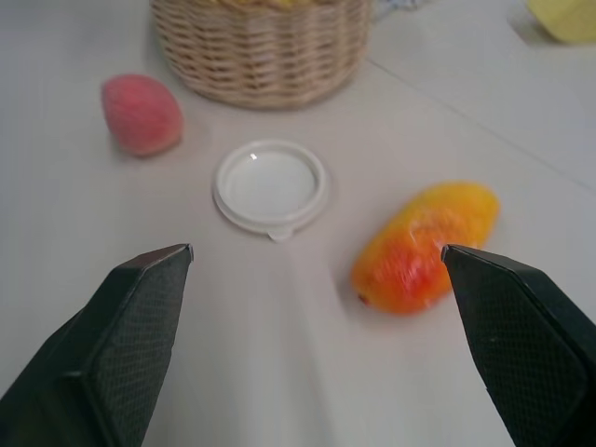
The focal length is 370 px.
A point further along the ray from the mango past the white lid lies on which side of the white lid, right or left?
Left
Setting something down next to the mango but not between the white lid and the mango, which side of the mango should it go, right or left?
Right
